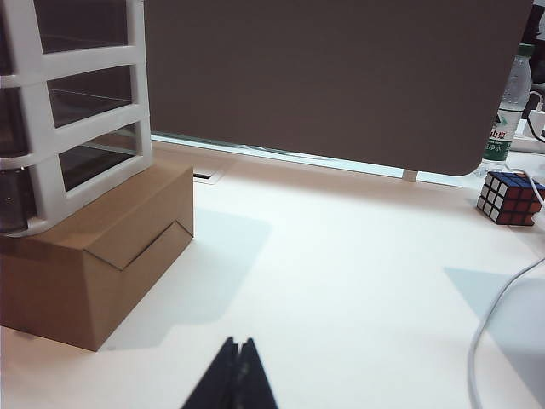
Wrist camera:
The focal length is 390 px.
1. Which one is closer up, the point at (x=364, y=280) or the point at (x=116, y=244)?
A. the point at (x=116, y=244)
B. the point at (x=364, y=280)
A. the point at (x=116, y=244)
2. How much distance separates the camera from the point at (x=236, y=376)?
A. 0.092 meters
B. 0.161 meters
A. 0.092 meters
3. I'd like to know the distance between the point at (x=398, y=286) and the point at (x=236, y=376).
A. 0.079 meters
B. 0.164 meters
C. 0.342 meters
D. 0.038 meters
C. 0.342 meters
4. Is the point at (x=398, y=286) less than 0.7 meters out from the lens?
A. Yes
B. No
A. Yes
